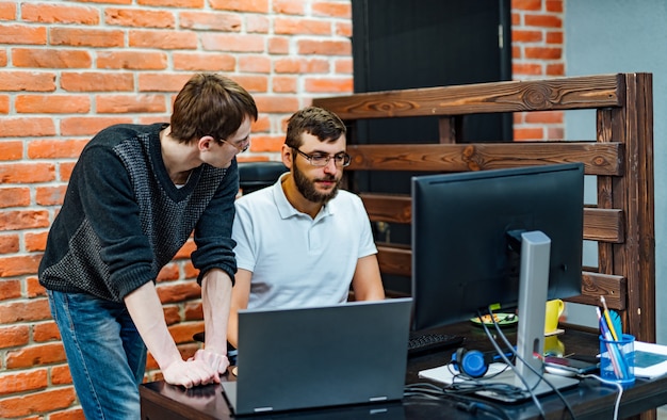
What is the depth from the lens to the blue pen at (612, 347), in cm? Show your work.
Opposite edges: (599, 308), (620, 380)
Actual span across the line of sight ≈ 16.5 cm
Span in pixels = √((620 − 599)² + (380 − 308)²) = 75 px
Focal length ≈ 880 px
Depth = focal length × actual span ÷ span in pixels = 880 × 16.5 ÷ 75 = 193.6 cm
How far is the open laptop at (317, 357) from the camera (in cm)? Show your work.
Opposite edges: (221, 384), (406, 369)
Actual span across the line of sight ≈ 37.0 cm
Span in pixels = √((406 − 221)² + (384 − 369)²) = 186 px
Depth = focal length × actual span ÷ span in pixels = 880 × 37.0 ÷ 186 = 175.1 cm
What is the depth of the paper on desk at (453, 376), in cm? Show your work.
Opposite edges: (421, 378), (503, 364)
Actual span across the line of sight ≈ 19.2 cm
Span in pixels = √((503 − 421)² + (378 − 364)²) = 83 px
Depth = focal length × actual span ÷ span in pixels = 880 × 19.2 ÷ 83 = 203.6 cm
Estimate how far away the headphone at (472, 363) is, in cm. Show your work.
Opposite edges: (451, 354), (487, 370)
Actual span across the line of sight ≈ 8.7 cm
Span in pixels = √((487 − 451)² + (370 − 354)²) = 39 px
Depth = focal length × actual span ÷ span in pixels = 880 × 8.7 ÷ 39 = 196.3 cm
